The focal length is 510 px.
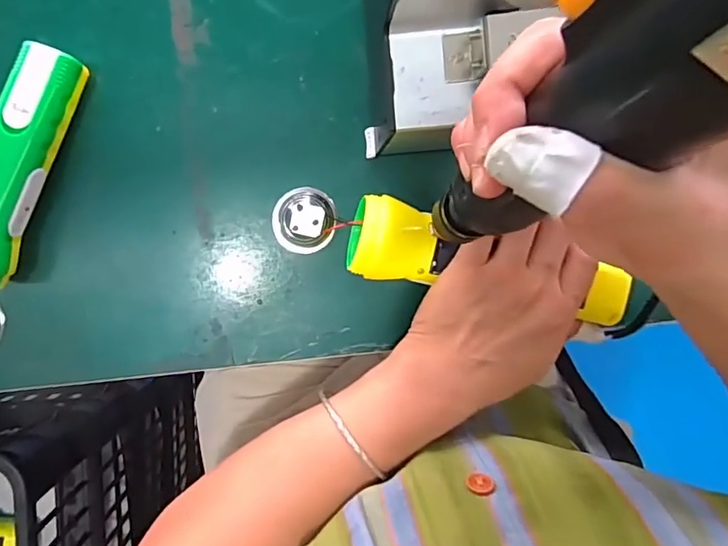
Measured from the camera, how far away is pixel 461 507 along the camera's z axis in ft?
0.870

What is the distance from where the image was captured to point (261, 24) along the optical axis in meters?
0.332

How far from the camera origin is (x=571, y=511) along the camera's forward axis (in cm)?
25.4

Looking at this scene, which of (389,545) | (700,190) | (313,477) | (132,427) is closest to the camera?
(700,190)

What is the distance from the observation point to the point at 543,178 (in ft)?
0.465

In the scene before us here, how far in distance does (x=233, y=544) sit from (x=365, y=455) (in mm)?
85

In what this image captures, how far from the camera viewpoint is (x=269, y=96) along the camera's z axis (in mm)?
338

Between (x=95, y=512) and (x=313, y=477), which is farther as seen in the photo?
(x=95, y=512)

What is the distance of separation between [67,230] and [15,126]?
80mm

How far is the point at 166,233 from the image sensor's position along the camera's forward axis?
1.137ft

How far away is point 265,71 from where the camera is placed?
0.336m

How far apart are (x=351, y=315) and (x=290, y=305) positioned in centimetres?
4.3

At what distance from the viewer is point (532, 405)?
1.349 ft

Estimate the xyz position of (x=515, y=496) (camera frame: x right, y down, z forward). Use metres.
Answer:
(0.066, 0.102, 0.266)

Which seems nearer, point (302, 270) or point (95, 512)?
point (302, 270)

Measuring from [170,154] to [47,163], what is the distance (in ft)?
0.273

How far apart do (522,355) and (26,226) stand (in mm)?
322

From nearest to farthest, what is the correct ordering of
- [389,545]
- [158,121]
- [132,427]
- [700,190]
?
1. [700,190]
2. [389,545]
3. [158,121]
4. [132,427]

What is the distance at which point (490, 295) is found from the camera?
299 millimetres

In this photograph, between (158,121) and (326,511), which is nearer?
(326,511)

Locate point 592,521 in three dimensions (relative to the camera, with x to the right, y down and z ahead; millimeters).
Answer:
(93, 103, 249)

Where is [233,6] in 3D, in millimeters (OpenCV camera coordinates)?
(-92, -187, 329)

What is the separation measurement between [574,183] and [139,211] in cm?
29.5
